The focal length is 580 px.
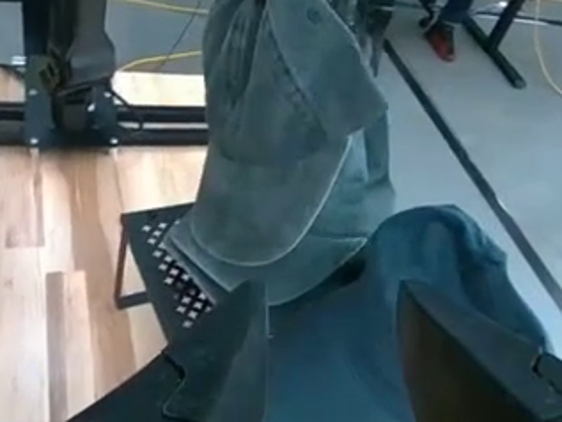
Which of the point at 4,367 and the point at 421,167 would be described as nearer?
the point at 4,367

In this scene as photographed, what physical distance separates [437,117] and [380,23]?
538 mm

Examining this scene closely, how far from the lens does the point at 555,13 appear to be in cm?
425.1

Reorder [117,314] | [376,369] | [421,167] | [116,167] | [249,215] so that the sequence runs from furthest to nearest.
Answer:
[421,167]
[116,167]
[117,314]
[249,215]
[376,369]

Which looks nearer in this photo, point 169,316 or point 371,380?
point 371,380

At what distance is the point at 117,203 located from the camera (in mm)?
778

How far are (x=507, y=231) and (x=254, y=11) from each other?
2.178 m

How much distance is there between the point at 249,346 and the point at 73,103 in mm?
789

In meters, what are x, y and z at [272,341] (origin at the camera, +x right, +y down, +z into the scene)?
(-0.007, 0.107, 0.471)

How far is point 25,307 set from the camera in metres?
0.640

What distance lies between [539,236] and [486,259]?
2155mm

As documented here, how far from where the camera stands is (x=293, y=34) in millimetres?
349

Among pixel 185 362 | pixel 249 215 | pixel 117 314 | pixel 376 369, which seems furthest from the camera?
pixel 117 314

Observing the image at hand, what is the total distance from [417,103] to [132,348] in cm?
247.2

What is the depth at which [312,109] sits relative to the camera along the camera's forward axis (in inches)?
14.54

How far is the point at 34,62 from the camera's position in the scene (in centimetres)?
89.4

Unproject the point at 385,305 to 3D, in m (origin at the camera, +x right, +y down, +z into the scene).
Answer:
(0.077, 0.069, 0.420)

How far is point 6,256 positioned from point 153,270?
0.253m

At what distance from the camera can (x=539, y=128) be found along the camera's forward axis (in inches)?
117.67

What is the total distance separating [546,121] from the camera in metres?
3.050

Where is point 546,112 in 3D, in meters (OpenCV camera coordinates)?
(1.468, -0.543, 3.130)

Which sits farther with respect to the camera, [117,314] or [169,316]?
[117,314]

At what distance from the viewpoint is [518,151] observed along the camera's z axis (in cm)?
276.8
